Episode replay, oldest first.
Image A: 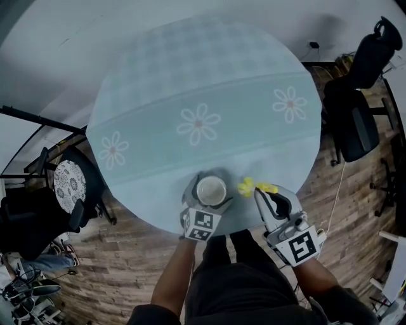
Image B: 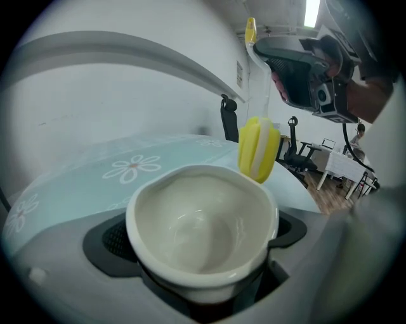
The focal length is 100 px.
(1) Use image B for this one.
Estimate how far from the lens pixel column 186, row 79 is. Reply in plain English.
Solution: 963 mm or so.
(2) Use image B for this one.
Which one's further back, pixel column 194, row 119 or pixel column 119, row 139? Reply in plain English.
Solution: Pixel column 194, row 119, I'd say.
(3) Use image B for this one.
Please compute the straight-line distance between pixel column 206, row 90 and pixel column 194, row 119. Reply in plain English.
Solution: Roughly 556 mm.
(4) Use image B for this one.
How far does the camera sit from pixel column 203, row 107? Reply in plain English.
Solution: Approximately 1357 mm.
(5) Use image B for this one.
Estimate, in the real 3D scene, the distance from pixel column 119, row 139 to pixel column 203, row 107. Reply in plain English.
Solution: Just about 1198 mm.
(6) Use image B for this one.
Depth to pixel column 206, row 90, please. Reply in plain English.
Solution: I'd say 1298 mm.
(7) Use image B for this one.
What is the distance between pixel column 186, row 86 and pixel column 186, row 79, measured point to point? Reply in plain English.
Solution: Straight line: 93 mm.
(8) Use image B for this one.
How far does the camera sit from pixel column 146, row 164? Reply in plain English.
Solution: The camera is 231 mm from pixel column 146, row 164.
